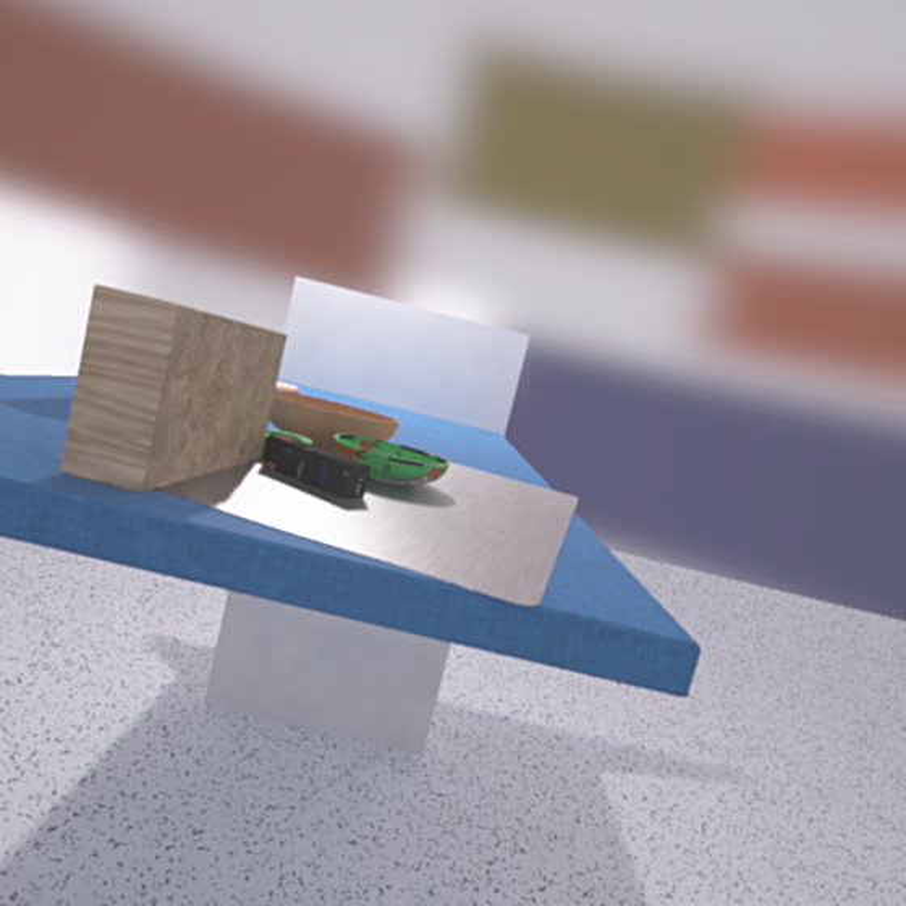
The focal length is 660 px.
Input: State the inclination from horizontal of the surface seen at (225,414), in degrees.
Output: 90
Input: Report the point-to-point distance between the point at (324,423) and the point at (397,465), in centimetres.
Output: 12
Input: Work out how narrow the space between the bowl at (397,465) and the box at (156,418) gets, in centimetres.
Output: 6
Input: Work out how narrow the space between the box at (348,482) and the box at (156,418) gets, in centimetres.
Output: 1
